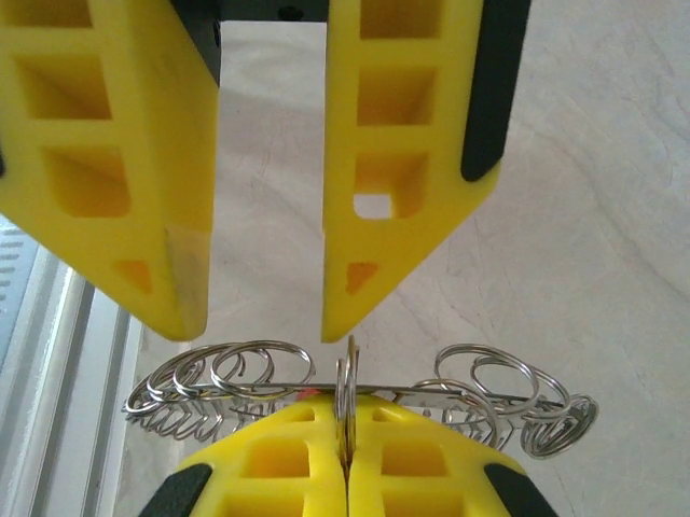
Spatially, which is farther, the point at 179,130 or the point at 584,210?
the point at 584,210

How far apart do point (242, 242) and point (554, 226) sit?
0.797 ft

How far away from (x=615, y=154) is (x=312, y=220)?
26.8 cm

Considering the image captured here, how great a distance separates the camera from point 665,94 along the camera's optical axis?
39.6 cm

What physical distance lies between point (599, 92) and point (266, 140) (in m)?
0.32

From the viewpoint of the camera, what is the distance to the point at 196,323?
0.248 feet

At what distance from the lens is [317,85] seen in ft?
1.31

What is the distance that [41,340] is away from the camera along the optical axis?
0.939ft

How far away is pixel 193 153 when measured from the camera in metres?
0.08

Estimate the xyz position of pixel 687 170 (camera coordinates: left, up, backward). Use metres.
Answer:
(-0.294, 0.076, -0.355)

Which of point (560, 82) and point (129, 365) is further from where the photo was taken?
point (560, 82)

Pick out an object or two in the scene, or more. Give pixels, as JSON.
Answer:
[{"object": "keyring", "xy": [347, 393]}]

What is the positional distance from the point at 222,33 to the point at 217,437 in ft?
1.27

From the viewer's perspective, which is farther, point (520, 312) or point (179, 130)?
point (520, 312)

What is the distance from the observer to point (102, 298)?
0.30 m

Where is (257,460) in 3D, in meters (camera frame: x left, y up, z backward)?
(0.014, -0.033, -0.069)

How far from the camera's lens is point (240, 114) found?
0.38 m

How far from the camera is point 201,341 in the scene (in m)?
0.29
